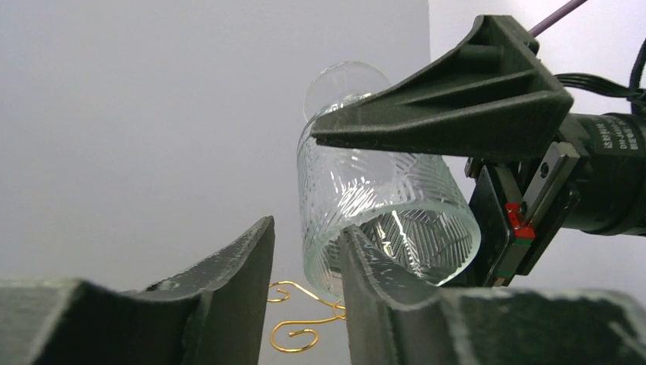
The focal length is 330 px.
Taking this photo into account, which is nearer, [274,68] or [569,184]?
[569,184]

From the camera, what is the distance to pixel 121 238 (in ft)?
1.651

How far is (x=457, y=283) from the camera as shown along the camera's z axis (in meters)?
0.164

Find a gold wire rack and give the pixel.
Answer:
(311, 322)

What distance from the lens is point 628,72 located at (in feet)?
1.848

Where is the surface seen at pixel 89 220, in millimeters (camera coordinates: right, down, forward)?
(-342, 56, 481)

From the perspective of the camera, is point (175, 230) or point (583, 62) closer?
point (175, 230)

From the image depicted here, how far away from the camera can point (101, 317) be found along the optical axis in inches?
1.46

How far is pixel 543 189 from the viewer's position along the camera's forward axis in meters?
0.127

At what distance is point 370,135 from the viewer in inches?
4.50

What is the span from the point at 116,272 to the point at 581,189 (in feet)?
1.876

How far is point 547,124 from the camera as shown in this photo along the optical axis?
0.337ft

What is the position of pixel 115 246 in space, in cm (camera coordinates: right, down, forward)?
(-31.6, 9.7, 49.8)

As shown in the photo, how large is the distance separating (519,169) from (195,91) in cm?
51.5

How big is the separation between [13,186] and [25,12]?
23.2cm

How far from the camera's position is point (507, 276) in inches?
5.92

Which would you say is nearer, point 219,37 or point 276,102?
point 219,37

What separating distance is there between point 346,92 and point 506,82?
0.274 feet
